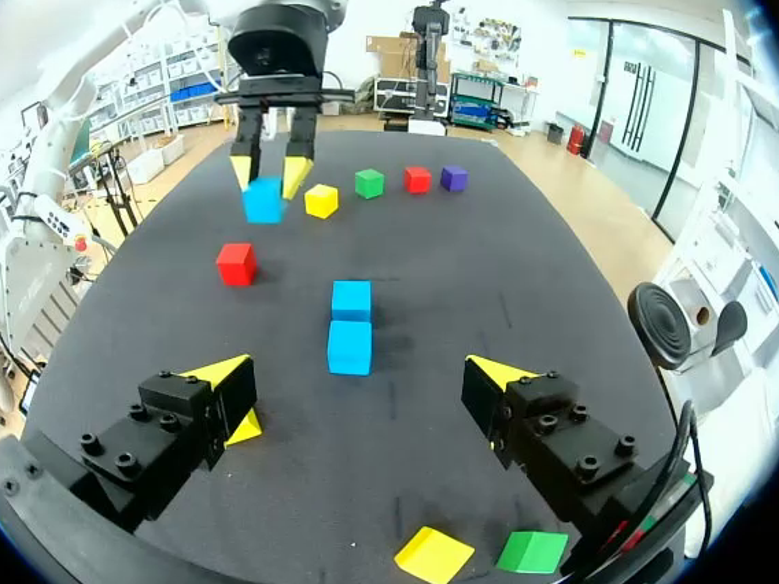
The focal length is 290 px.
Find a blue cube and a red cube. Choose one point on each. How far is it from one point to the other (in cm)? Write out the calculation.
Blue cube: at (350, 340), depth ≈ 19.7 cm
Red cube: at (237, 261), depth ≈ 25.4 cm
Gap across the image ≈ 12.3 cm
Depth gap = 25.4 - 19.7 = 5.7 cm
Distance = √(gap across the image² + depth gap²) = √(12.3² + 5.7²) = 13.6 cm
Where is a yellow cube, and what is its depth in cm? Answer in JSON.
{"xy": [322, 199], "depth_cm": 34.8}
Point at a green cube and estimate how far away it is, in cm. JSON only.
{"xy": [368, 180], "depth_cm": 38.9}
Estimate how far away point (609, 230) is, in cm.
180.7
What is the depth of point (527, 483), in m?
0.133
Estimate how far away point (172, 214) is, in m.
0.370
